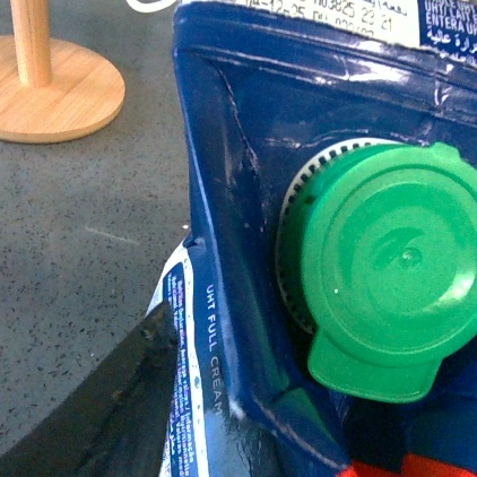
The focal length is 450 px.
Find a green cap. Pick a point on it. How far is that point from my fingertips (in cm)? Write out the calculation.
Where the fingertips would meet: pixel (292, 307), depth ≈ 10.2 cm
Green cap: pixel (395, 245), depth ≈ 6.9 cm
Forward = object depth - fingertip depth = 6.9 - 10.2 = -3.3 cm
Right of the fingertips ≈ 1.3 cm
Down from the fingertips ≈ -1.6 cm
Total distance = √(forward² + right² + down²) = √((-3.3)² + 1.3² + (-1.6)²) = 3.9 cm
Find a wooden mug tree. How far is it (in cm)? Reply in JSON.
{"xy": [28, 87], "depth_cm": 32.5}
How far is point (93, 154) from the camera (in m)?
0.312
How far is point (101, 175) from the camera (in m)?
0.300
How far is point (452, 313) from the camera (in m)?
0.071
